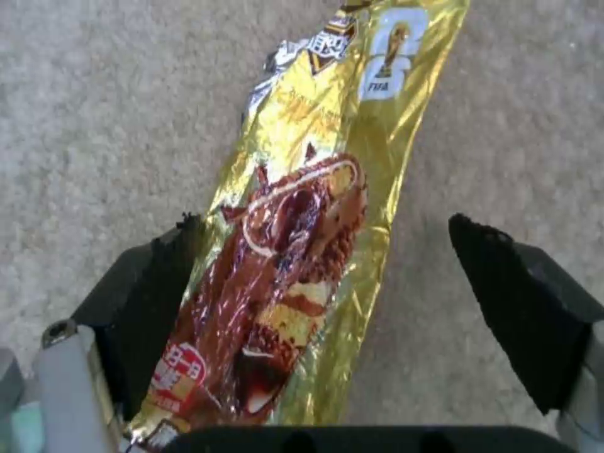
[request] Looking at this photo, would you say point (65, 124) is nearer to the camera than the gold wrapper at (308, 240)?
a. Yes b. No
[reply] b
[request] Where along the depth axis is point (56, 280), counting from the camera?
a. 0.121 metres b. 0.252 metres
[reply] a
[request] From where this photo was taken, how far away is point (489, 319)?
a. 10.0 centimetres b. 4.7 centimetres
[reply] a
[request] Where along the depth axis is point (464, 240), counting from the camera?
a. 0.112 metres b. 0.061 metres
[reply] a
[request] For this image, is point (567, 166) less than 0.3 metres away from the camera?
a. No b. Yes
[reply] b
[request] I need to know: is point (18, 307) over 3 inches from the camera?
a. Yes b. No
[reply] a
